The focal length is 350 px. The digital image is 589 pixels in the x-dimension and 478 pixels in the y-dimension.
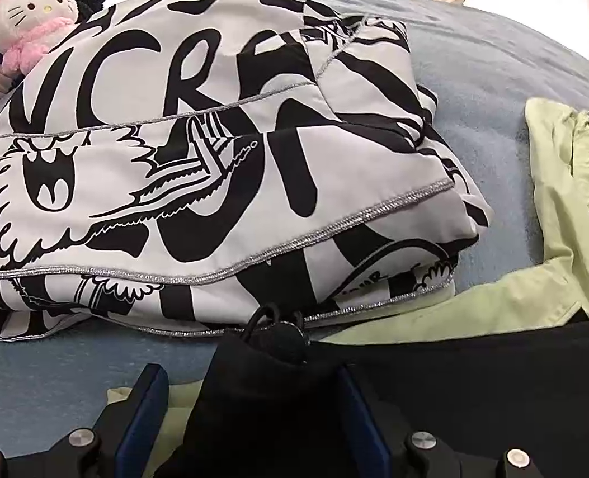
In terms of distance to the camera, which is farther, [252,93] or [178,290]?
[252,93]

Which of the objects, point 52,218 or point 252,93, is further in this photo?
point 252,93

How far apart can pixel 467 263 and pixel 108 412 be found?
6.47 inches

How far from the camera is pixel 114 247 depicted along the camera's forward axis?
121 mm

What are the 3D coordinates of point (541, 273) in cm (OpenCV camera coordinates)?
(12.1, 1.2, 13.5)

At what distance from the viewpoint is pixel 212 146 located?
16.0 cm

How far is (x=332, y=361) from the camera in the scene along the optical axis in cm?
10.6

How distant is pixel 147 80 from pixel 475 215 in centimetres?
19.9

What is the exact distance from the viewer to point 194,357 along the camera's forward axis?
0.427 ft

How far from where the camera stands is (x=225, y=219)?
0.135 metres

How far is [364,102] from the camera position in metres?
0.158

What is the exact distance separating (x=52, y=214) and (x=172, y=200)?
2.15 inches

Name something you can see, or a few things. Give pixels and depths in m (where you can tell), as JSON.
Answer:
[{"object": "folded black-and-white printed garment", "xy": [193, 175], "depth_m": 0.152}, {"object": "black garment", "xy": [444, 410], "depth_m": 0.100}, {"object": "plush cat toy", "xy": [31, 24]}]

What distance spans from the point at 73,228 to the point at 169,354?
67 millimetres

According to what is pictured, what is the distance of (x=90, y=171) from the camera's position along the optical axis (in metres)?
0.144

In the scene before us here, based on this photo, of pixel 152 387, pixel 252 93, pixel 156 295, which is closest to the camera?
pixel 152 387

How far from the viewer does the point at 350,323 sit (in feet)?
0.415

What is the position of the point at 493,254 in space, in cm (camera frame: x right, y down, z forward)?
(10.5, 0.5, 16.0)
